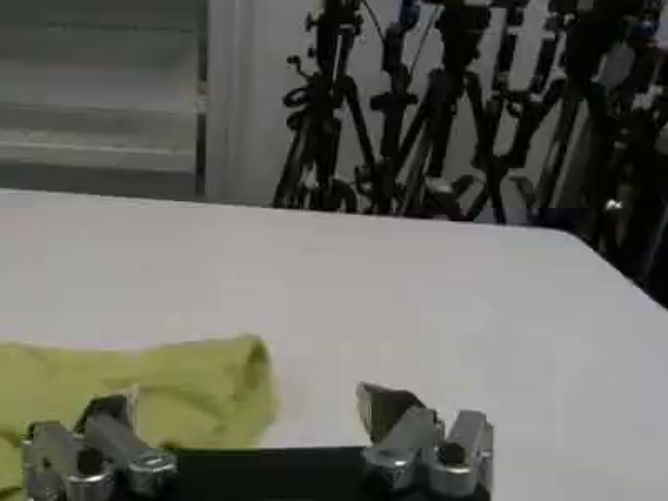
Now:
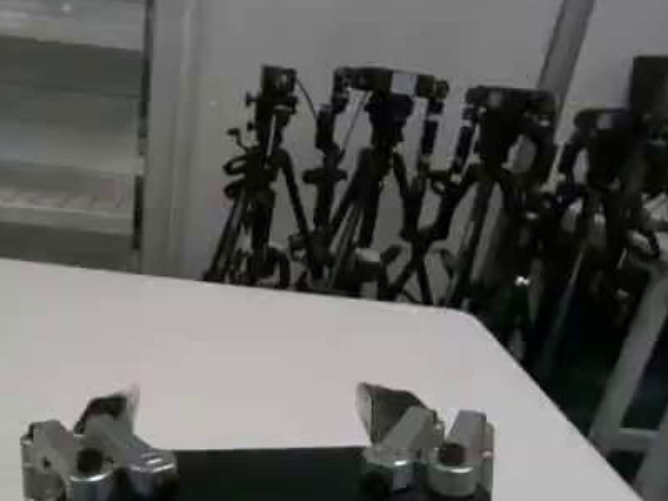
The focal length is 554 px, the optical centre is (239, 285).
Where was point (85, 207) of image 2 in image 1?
[146, 146]
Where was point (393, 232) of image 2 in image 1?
[466, 160]
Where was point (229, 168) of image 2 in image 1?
[289, 100]
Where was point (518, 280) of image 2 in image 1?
[609, 204]
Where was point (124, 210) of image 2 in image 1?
[186, 149]
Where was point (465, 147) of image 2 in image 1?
[547, 62]
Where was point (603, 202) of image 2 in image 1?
out of view
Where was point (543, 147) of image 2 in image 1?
[643, 53]
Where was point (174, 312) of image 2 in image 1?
[250, 239]
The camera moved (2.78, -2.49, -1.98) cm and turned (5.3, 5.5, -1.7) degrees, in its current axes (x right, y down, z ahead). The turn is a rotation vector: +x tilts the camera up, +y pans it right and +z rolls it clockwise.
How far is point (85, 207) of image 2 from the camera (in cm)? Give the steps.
In image 1: (146, 146)
Lens distortion: small
Corrected for the turn = (146, 146) rotated by (-5.3, -5.5, 1.7) degrees = (96, 194)
Disparity in y = 194 - 207 = -13 px
Pixels from centre = 194 - 285 = -91 px
Depth = (focal length · move down - pixels from centre · move ahead) / disparity = (554 · (-2.49) - (-91) · (-1.98)) / (-13) = (-1379.46 - 180.18) / (-13) = -1559.64 / (-13) = 120.0 cm
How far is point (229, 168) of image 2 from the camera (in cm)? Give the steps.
In image 1: (289, 100)
Lens distortion: small
Corrected for the turn = (289, 100) rotated by (-5.3, -5.5, 1.7) degrees = (240, 157)
Disparity in x = 240 - 229 = 11 px
Pixels from centre = 240 - 239 = 1 px
Depth = (focal length · move right - pixels from centre · move ahead) / disparity = (554 · 2.78 - 1 · (-1.98)) / 11 = (1540.12 - (-1.98)) / 11 = 1542.1 / 11 = 140.2 cm
